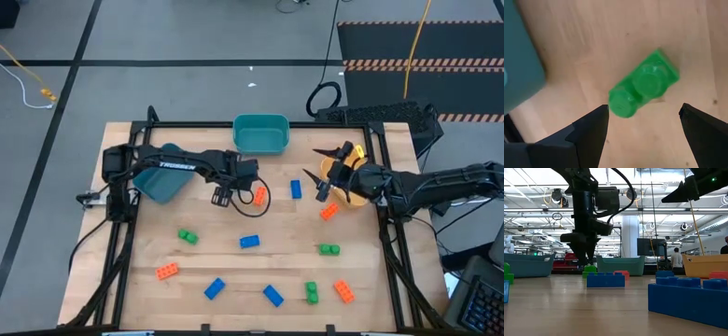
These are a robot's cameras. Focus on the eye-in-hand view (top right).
**Question:** In the direction the gripper is pointing, how far off is the green block located at (643, 84)? Roughly is fine.
**Answer:** 8mm

**Question:** Please give the horizontal and the vertical move that line up the jaws with the green block located at (643, 84). Roughly is fine.
**Answer:** 3mm to the left; 18mm up

